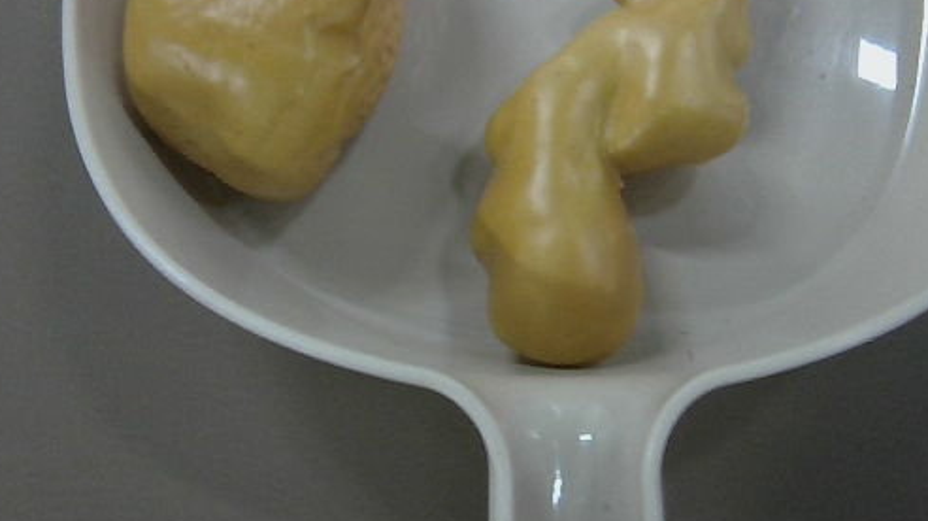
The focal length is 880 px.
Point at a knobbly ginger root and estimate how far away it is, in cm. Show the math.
Pixel: (642, 93)
Opposite edges: (547, 61), (717, 156)
Size in the image = sqrt((717 - 547)**2 + (156 - 61)**2) = 195 px
Physical size ~ 4.7 cm
Depth = focal length * physical size / size in the image = 880 * 4.7 / 195 = 21.2 cm
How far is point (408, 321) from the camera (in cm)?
21.7
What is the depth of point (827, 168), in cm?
22.7
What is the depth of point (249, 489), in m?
0.214
